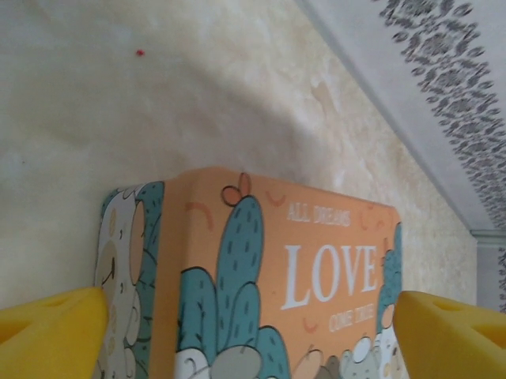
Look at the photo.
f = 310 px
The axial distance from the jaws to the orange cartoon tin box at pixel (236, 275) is 1.0 cm.
